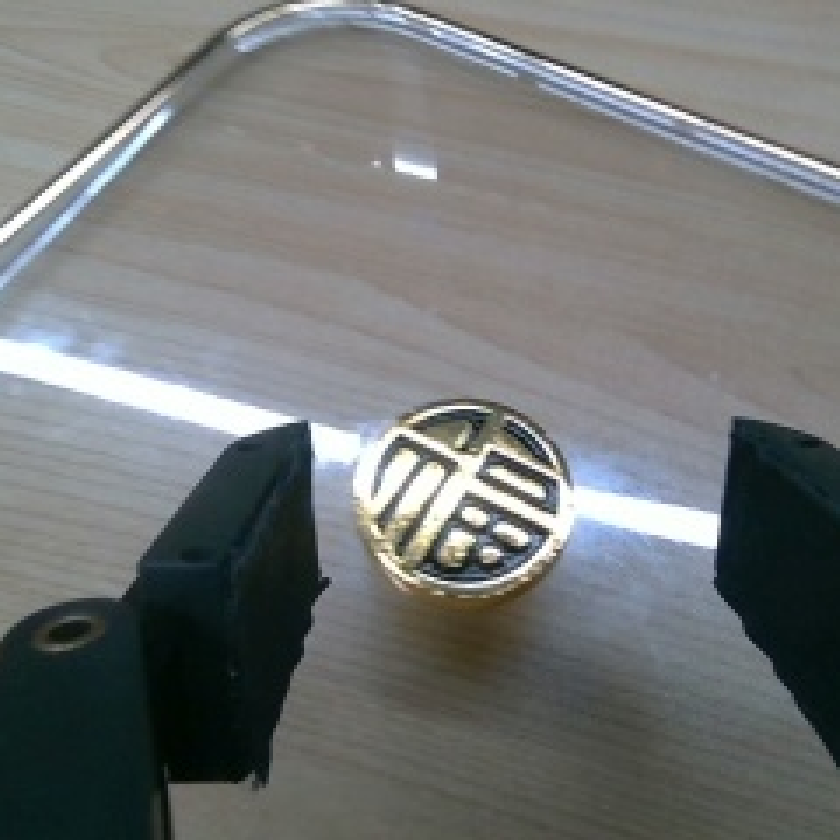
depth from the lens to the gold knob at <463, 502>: 0.11 meters
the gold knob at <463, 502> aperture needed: 0.03 meters
